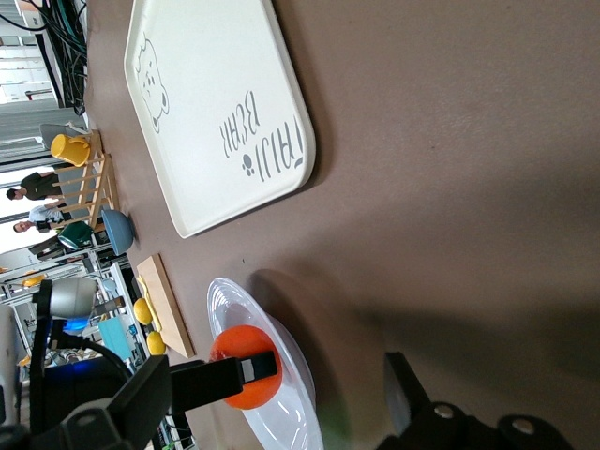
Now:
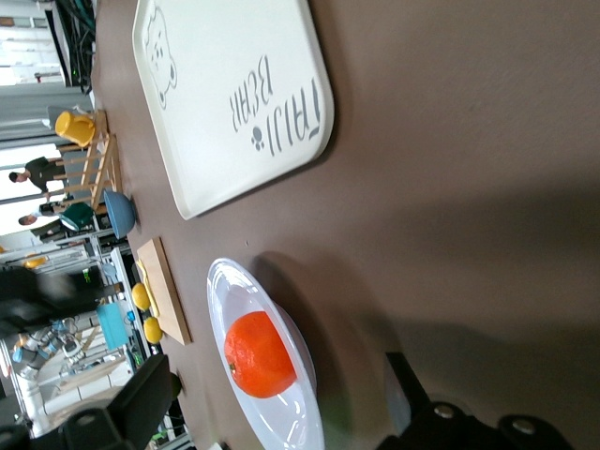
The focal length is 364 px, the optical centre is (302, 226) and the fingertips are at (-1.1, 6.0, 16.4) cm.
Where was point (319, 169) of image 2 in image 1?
[305, 194]
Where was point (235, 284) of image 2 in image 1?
[234, 301]
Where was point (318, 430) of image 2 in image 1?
[317, 435]
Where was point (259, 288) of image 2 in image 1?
[255, 305]
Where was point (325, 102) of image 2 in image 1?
[307, 136]
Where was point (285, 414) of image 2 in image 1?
[287, 423]
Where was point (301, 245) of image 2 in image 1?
[294, 262]
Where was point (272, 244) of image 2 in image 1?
[267, 262]
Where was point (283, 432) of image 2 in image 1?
[286, 440]
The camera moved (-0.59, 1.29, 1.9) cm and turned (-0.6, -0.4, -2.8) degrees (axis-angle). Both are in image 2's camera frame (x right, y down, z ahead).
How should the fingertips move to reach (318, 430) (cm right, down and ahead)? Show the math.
Match in image 1: (317, 435)
Lens distortion: small
Corrected for the turn = (317, 435) rotated by (0.6, 0.4, 2.8) degrees = (309, 431)
Shift in x = 309 - 318 = -9 px, too small to triangulate
Depth by eye: about 26.7 cm
Right of the camera = (x - centre x) * depth / focal length = (318 - 302) * 26.7 / 364 = 1.2 cm
Down from the camera = (y - centre y) * depth / focal length = (430 - 226) * 26.7 / 364 = 15.0 cm
Offset = (right, down, depth) - fingertips = (1.2, 15.0, 26.7) - (-1.1, 6.0, 16.4) = (2.3, 9.0, 10.3) cm
Between the fingers? no
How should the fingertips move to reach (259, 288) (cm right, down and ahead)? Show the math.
Match in image 1: (255, 305)
Lens distortion: small
Corrected for the turn = (255, 305) rotated by (0.6, 0.4, 2.8) degrees = (254, 299)
Shift in y = 299 - 288 = 11 px
Pixels from centre = 299 - 226 = 73 px
Depth = (focal length * move down - pixels from centre * move ahead) / shift = (364 * 1.29 - 73 * 1.9) / 11 = (469.56 - 138.7) / 11 = 330.86 / 11 = 30.1 cm
Right of the camera = (x - centre x) * depth / focal length = (259 - 302) * 30.1 / 364 = -3.6 cm
Down from the camera = (y - centre y) * depth / focal length = (288 - 226) * 30.1 / 364 = 5.1 cm
Offset = (right, down, depth) - fingertips = (-3.6, 5.1, 30.1) - (-1.1, 6.0, 16.4) = (-2.5, -0.9, 13.7) cm
Between the fingers? no
